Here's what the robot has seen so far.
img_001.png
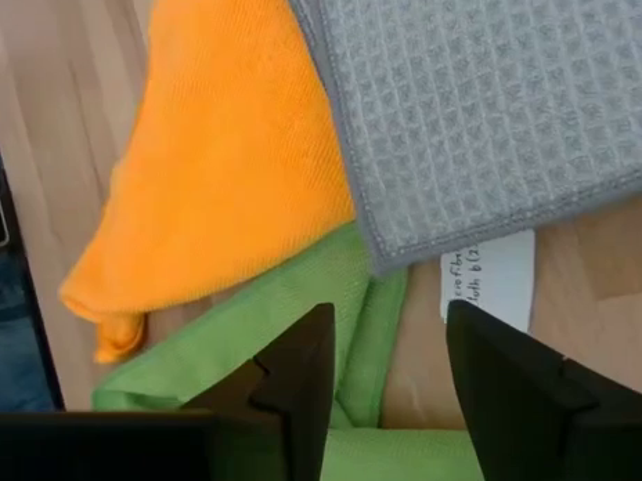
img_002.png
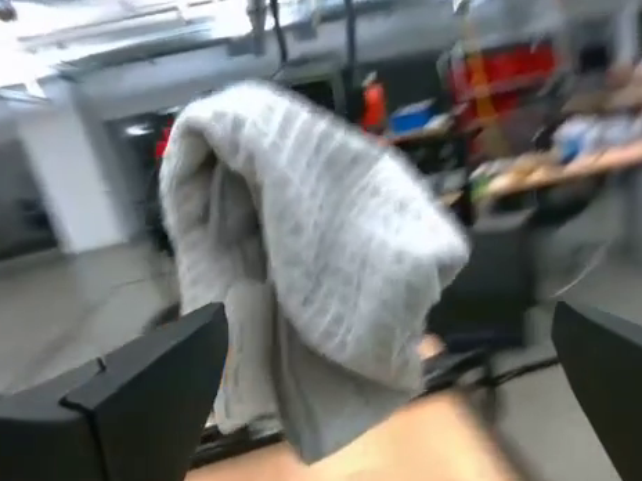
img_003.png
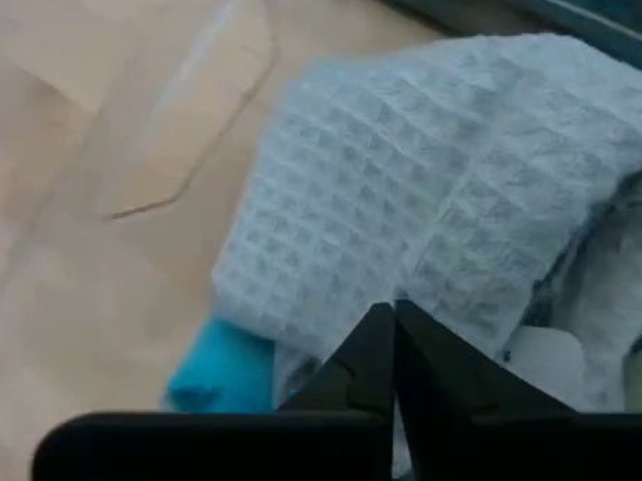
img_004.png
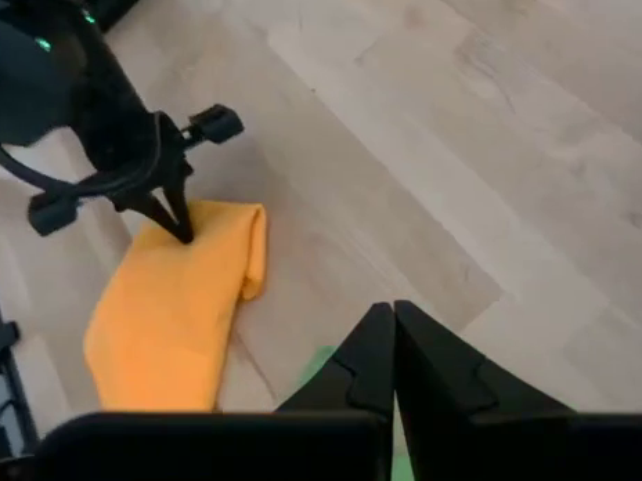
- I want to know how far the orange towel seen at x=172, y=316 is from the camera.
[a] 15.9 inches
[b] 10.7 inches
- a
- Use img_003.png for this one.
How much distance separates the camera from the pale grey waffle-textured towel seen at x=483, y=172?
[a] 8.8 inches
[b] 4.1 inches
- b
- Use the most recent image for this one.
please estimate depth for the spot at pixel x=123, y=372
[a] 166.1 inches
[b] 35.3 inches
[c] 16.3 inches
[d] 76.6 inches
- c
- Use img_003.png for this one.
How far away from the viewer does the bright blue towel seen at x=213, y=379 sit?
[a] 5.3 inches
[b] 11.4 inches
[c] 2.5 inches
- a
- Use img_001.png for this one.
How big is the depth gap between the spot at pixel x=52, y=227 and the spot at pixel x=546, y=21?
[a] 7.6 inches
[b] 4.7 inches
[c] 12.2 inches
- a
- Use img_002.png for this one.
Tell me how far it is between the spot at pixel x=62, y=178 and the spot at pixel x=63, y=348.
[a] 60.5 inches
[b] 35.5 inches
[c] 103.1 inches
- c
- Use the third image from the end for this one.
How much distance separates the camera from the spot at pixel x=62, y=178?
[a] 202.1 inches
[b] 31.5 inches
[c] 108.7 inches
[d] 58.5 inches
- a
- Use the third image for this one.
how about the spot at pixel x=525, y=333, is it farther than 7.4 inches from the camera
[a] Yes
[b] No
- b
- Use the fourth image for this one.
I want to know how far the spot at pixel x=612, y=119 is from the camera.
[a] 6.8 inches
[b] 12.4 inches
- b
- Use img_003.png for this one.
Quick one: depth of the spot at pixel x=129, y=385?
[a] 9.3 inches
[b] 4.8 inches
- a
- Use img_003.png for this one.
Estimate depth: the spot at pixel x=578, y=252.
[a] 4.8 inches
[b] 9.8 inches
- a
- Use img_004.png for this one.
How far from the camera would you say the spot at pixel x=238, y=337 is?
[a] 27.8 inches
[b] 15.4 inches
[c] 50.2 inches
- b
